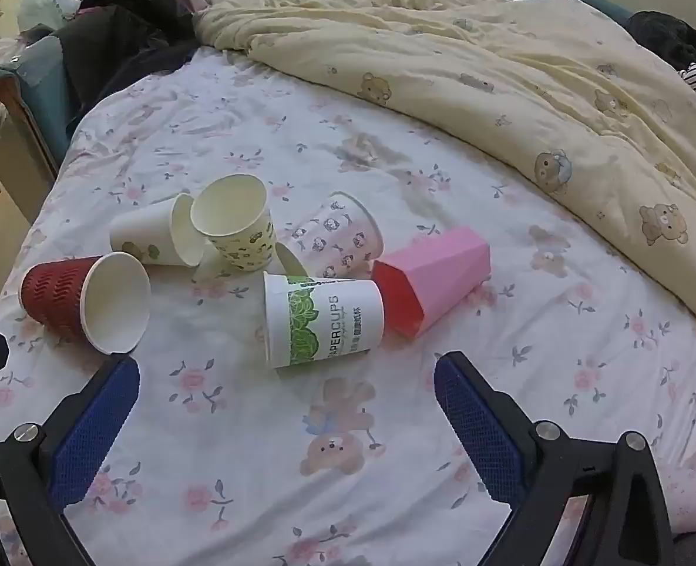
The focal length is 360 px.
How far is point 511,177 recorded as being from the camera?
1.292 ft

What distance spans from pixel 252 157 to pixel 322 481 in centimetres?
38.9

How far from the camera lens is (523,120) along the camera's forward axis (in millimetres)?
371

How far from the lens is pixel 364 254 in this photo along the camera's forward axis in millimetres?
299

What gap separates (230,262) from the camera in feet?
1.058

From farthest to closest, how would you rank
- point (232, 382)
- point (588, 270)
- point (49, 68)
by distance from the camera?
1. point (49, 68)
2. point (588, 270)
3. point (232, 382)

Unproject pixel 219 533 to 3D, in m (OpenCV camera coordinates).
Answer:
(-0.075, 0.168, 0.186)

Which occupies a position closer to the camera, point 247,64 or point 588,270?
point 588,270

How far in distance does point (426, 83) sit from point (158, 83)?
531 millimetres

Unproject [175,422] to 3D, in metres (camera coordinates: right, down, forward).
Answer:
(-0.126, 0.109, 0.239)

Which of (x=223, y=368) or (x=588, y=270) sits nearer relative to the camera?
(x=223, y=368)

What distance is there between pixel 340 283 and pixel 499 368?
0.145 meters

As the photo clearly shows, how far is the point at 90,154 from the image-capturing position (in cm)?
43.9

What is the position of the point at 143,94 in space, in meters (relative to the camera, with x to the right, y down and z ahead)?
(-0.389, -0.368, 0.552)

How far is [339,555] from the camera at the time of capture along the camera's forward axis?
0.178 metres

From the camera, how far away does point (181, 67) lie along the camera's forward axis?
0.659m

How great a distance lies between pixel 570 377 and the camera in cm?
24.8

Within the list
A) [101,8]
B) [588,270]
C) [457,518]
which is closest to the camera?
[457,518]

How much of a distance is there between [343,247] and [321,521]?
7.96 inches

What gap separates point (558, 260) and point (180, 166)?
1.545 feet

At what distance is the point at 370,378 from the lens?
0.876ft

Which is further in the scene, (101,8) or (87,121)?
(101,8)

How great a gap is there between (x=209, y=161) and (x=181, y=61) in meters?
0.494
